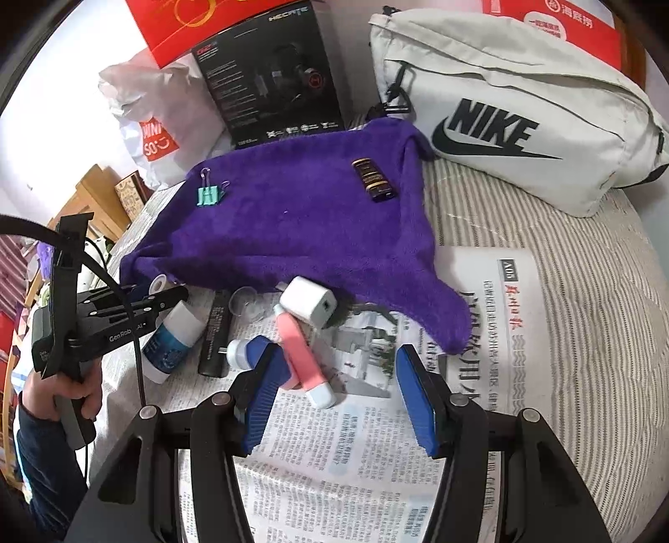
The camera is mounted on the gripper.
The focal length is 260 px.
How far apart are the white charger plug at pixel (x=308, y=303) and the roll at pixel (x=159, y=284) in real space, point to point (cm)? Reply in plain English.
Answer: roughly 17.8 centimeters
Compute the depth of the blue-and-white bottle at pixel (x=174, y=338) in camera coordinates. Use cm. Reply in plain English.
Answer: The blue-and-white bottle at pixel (x=174, y=338) sits about 17.8 centimeters away.
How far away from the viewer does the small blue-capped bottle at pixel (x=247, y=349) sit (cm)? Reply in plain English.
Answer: I'd estimate 16.4 centimeters.
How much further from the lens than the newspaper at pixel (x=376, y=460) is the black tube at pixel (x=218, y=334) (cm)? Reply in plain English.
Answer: About 6.6 centimeters.
